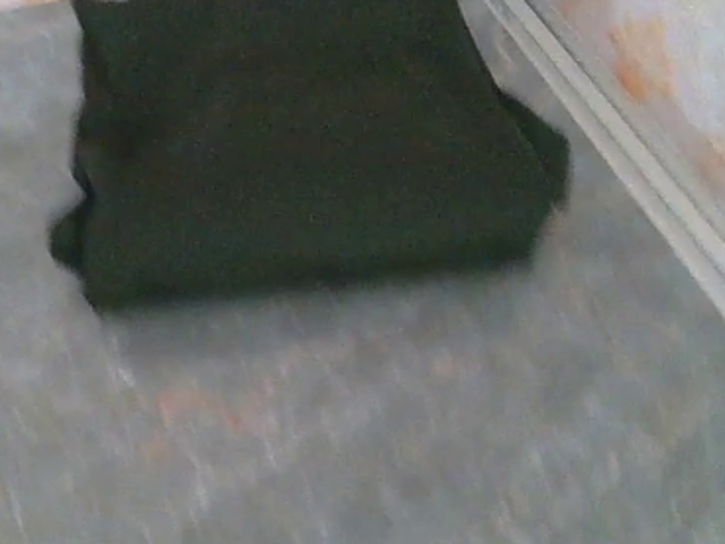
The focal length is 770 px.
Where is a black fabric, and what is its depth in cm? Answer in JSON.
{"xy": [283, 134], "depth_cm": 27.9}
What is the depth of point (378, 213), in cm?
27.3
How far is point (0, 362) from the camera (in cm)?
28.3
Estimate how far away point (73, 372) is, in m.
0.280
